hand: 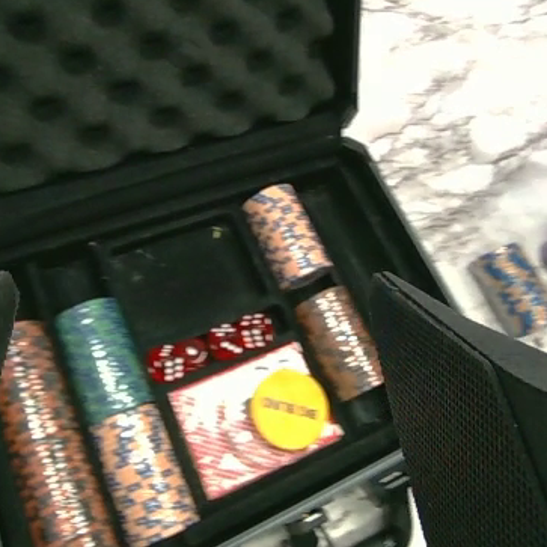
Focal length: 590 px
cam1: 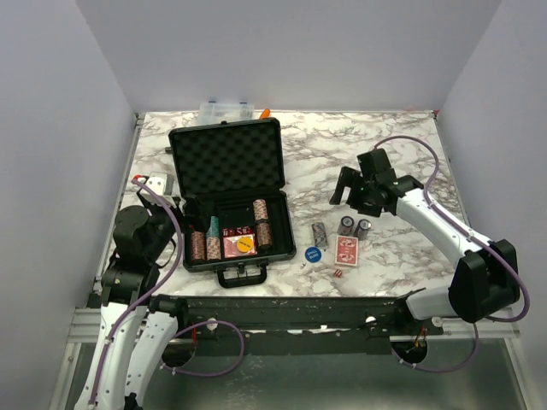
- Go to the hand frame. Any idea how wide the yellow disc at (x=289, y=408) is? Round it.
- Approximately 5 centimetres
